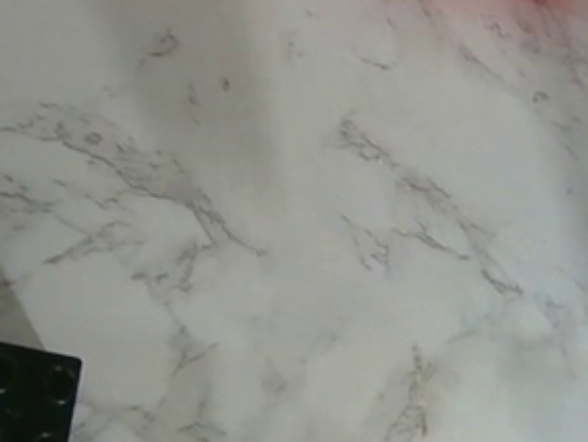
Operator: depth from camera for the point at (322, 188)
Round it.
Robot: about 30 cm
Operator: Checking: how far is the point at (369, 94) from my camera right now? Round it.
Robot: about 33 cm
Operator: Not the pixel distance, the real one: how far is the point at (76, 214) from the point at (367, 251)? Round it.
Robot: about 12 cm
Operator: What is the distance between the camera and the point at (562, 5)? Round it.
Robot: about 45 cm
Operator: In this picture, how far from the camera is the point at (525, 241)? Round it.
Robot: about 38 cm
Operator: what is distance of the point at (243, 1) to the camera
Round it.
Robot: about 29 cm
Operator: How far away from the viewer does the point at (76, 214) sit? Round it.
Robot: about 23 cm
